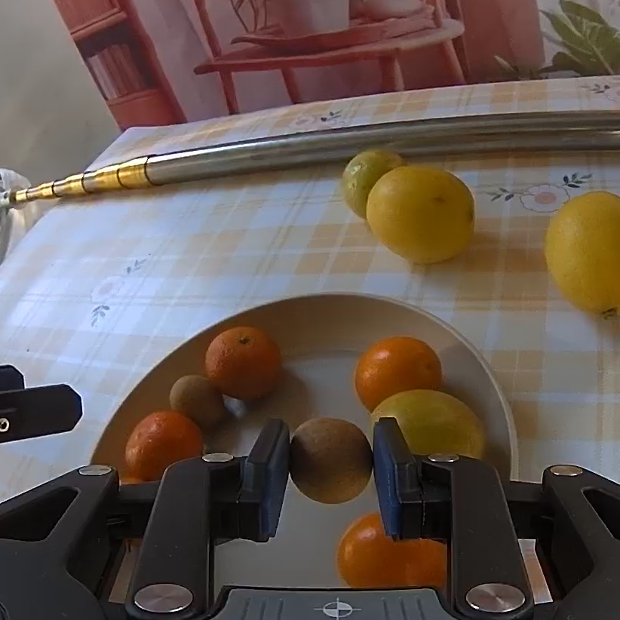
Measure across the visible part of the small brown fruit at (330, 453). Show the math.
True size ≈ 2.0 cm
Opposite edges: (330, 417), (330, 504)
Apparent size = 504 - 417 = 87 px
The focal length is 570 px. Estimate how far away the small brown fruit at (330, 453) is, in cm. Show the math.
Depth = focal length × true size / apparent size = 570 × 2.0 / 87 = 13.1 cm
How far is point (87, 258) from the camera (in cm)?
45.8
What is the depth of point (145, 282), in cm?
40.2
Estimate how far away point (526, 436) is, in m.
0.23
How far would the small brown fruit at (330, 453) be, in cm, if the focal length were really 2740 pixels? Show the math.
Depth = focal length × true size / apparent size = 2740 × 2.0 / 87 = 63.0 cm
